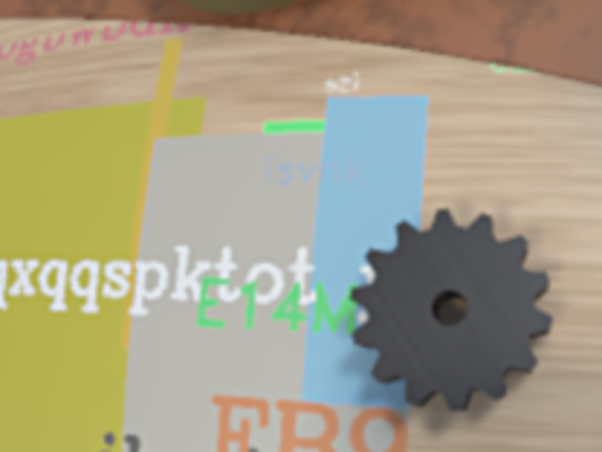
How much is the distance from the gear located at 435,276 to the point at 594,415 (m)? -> about 0.046 m
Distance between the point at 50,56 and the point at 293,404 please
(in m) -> about 0.131 m
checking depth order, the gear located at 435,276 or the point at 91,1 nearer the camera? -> the gear located at 435,276
